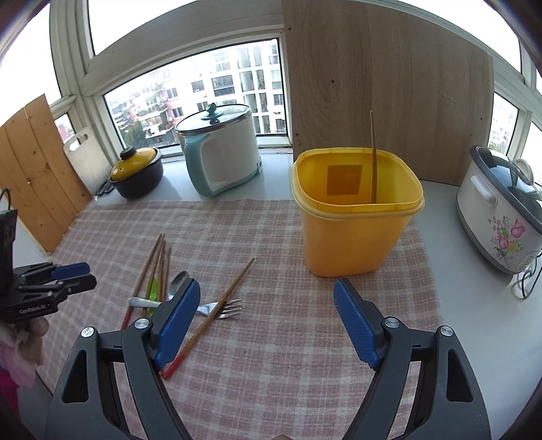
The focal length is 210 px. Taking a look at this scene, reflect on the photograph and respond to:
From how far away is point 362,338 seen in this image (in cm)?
7.1

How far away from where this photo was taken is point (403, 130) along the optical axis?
35.4 cm

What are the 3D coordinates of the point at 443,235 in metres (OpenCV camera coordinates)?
(0.337, 0.020, 0.292)

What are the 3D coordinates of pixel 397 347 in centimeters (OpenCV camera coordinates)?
(4.7, 4.4, 5.5)

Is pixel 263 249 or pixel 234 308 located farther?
pixel 263 249

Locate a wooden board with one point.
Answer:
(390, 85)

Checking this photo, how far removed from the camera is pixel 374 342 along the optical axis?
63 mm

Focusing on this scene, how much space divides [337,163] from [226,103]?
0.42 metres

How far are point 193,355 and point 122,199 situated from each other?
491 millimetres

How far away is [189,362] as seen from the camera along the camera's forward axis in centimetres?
21.2

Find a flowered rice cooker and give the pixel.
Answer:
(498, 217)

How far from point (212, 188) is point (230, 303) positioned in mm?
229

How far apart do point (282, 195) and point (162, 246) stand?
0.25 metres

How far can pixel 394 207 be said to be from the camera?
16.4 cm

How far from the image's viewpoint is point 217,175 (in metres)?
0.40

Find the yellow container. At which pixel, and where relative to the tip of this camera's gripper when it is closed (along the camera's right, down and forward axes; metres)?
(352,237), offset (0.085, -0.024, 0.069)

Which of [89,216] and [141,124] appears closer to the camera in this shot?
[89,216]

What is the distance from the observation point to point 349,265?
0.25m

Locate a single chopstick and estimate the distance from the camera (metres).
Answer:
(220, 305), 0.261 metres

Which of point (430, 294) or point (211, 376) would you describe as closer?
point (211, 376)

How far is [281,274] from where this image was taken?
292 millimetres
